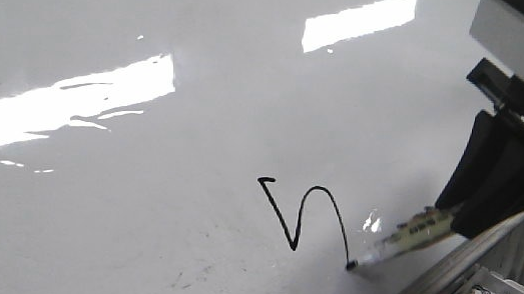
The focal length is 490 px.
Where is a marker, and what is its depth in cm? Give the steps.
Pixel: (430, 227)
Edges: (345, 267), (453, 214)
Size in pixels = sqrt((453 - 345)**2 + (267 - 214)**2) = 120 px
True size ~ 8.3 cm
Depth = focal length * true size / size in pixels = 490 * 8.3 / 120 = 33.9 cm
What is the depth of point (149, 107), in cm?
31.7
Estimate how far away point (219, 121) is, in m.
0.34
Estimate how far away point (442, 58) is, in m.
0.51
